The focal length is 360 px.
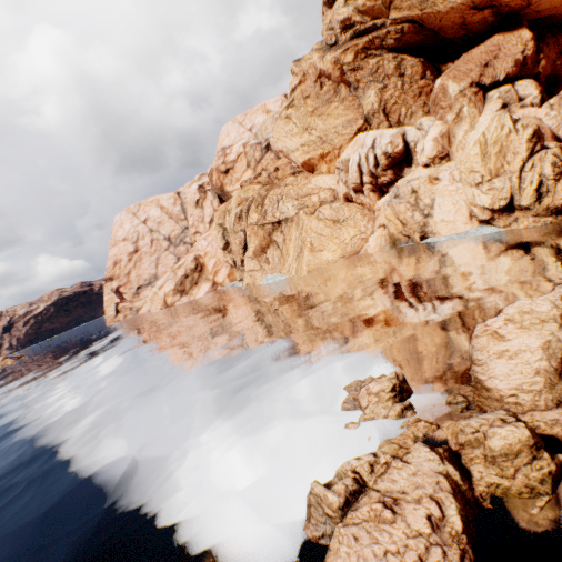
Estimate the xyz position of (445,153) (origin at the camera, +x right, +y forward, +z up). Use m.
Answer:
(16.47, 35.39, 12.66)

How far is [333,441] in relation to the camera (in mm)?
10868

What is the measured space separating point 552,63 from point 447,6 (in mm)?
11955

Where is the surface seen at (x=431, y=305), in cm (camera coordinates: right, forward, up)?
(785, 1838, -131)

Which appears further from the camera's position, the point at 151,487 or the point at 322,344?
the point at 322,344

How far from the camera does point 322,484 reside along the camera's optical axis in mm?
8432

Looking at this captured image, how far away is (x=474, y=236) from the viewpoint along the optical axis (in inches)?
1173

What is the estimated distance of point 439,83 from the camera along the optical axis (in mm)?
36022

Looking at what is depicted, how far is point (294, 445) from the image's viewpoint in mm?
11418

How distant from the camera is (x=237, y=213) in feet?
192

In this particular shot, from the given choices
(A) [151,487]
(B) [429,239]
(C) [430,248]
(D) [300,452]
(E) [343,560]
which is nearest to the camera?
(E) [343,560]

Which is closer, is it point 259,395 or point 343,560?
point 343,560

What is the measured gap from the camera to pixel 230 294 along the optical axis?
175 ft

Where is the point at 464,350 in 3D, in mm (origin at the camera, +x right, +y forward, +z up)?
(6794, 12995, -2569)

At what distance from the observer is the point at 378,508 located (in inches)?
270

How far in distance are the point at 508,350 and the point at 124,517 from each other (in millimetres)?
12312

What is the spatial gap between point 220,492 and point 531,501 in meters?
7.99

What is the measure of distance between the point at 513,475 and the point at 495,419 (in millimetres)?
1283

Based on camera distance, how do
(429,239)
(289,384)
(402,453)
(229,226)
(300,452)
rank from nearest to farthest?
(402,453) → (300,452) → (289,384) → (429,239) → (229,226)

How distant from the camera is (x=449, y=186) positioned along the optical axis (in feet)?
111

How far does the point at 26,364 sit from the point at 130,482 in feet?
238

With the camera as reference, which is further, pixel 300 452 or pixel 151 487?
pixel 151 487

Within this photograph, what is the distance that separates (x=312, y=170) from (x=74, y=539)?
53312mm
